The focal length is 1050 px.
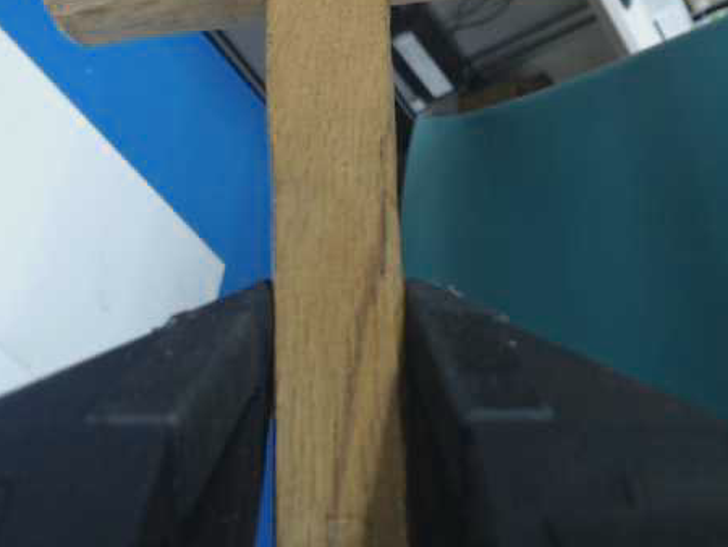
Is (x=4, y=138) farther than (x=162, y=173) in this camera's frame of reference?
No

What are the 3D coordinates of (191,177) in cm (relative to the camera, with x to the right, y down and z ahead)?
(-9.3, -5.2, 56.8)

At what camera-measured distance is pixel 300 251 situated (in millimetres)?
142

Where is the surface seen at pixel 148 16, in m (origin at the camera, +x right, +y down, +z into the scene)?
(-0.033, -0.039, 0.157)

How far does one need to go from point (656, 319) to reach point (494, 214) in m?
0.154

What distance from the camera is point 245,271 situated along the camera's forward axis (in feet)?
1.887

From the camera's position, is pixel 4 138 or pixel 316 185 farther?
pixel 4 138

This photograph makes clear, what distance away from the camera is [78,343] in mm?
438

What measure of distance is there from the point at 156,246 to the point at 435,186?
0.754 feet

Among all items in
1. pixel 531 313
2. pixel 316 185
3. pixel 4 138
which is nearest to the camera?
pixel 316 185

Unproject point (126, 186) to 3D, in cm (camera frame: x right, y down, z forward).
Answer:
(-11.6, -4.2, 51.4)

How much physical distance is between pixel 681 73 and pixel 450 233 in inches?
6.30

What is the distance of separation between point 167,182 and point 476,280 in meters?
0.178

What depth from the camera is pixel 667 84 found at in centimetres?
58.4

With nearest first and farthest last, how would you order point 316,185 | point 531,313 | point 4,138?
1. point 316,185
2. point 4,138
3. point 531,313

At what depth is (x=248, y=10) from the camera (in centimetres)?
15.8

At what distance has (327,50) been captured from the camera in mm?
149

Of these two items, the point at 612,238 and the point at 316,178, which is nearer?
the point at 316,178

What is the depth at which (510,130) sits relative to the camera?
0.668m

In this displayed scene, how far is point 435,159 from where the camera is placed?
706 mm

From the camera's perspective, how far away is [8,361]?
0.400m

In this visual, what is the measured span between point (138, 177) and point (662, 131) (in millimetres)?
273

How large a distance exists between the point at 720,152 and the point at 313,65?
0.406 meters
